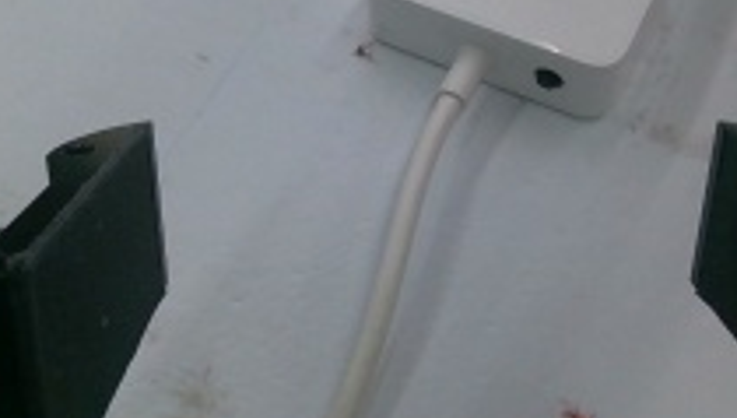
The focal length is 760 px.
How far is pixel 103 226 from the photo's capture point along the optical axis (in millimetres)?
88

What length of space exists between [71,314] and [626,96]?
0.201 m

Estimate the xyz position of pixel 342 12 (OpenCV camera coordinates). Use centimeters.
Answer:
(-0.9, -7.0, 26.8)

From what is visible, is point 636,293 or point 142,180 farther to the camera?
point 636,293

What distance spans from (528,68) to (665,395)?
99 mm

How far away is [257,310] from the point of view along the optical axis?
228mm

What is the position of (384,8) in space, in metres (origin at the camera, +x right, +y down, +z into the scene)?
(0.005, -0.064, 0.240)

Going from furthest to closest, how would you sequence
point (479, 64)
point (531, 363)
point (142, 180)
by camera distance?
point (479, 64) > point (531, 363) > point (142, 180)

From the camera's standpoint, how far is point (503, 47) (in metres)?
0.226

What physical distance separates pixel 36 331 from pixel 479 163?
17.9 cm

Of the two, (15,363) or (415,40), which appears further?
(415,40)

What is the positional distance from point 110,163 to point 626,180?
0.176m

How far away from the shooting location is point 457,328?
218mm

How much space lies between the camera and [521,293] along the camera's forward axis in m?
0.220

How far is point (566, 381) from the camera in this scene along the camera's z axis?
209mm

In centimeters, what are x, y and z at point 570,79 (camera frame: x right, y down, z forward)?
(5.9, -3.8, 22.3)

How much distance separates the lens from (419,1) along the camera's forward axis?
0.751ft

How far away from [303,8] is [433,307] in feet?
0.393

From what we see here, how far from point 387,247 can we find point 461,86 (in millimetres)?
54

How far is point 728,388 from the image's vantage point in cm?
20.3

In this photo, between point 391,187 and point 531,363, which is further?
point 391,187

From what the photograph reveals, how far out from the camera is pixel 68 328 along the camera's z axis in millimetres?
79

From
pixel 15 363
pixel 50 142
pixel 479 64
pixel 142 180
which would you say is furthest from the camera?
pixel 50 142
